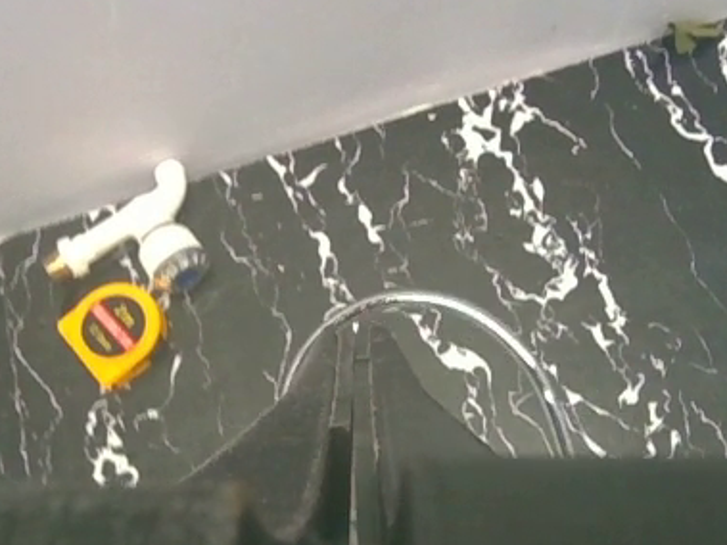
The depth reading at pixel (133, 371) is 512 millimeters.
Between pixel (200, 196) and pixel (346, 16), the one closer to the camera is pixel (346, 16).
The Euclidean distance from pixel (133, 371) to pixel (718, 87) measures 436 millimeters.
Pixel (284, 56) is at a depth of 489 millimeters.
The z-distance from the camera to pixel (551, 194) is 550 millimeters.
